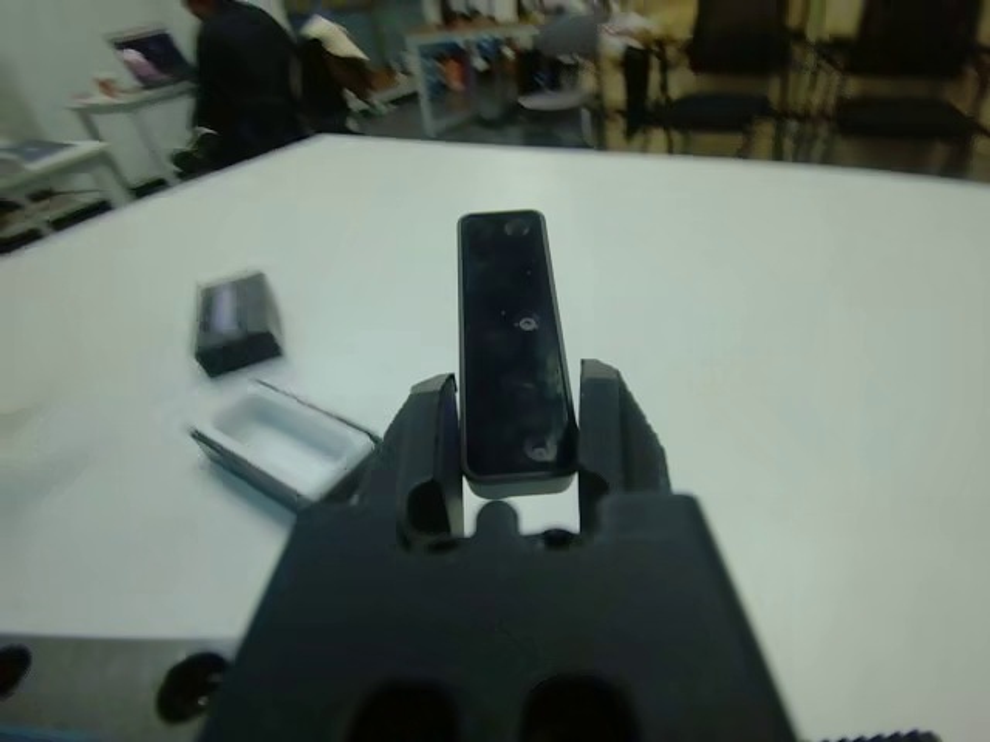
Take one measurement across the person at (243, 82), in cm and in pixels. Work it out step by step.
Physical span ≈ 39.8 cm
Edges: (197, 86), (295, 78)
Span in pixels = sqrt((295 - 197)^2 + (86 - 78)^2) = 98 px
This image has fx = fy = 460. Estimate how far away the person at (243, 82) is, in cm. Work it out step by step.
Depth = focal length * physical span / span in pixels = 460 * 39.8 / 98 = 186.8 cm
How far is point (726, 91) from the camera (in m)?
2.148
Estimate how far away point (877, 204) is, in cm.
41.1
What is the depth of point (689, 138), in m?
2.289
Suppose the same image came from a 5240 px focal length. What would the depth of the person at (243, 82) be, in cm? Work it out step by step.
Depth = focal length * physical span / span in pixels = 5240 * 39.8 / 98 = 2128.1 cm
